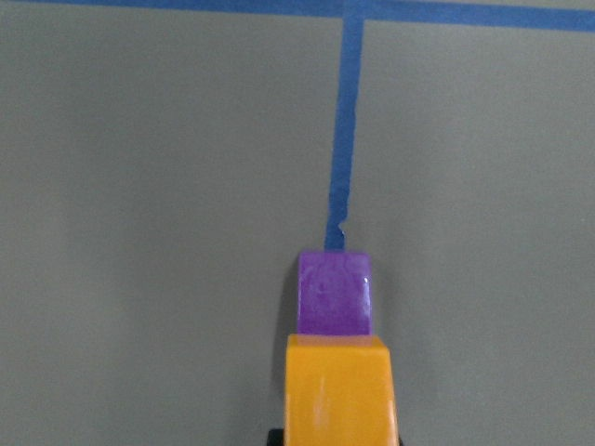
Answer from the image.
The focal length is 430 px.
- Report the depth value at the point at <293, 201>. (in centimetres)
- Around 20.9 cm
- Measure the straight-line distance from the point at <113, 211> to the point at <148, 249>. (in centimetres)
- Around 2.6 cm
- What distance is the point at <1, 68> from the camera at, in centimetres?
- Around 21.4 cm
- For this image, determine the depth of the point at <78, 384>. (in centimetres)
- Around 21.6 cm
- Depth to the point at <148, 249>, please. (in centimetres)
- Around 21.3 cm
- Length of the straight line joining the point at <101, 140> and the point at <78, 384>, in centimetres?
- Around 12.3 cm
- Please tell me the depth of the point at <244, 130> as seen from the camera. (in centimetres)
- Around 21.0 cm
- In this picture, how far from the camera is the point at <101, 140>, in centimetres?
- Around 21.3 cm
